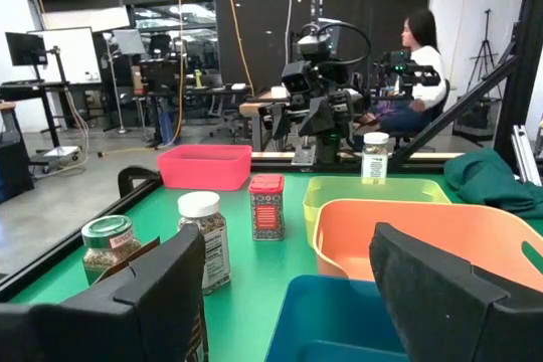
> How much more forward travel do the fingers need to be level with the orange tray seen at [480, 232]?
24.2 cm
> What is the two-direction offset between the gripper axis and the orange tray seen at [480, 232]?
25.3 cm to the right; 12.8 cm down
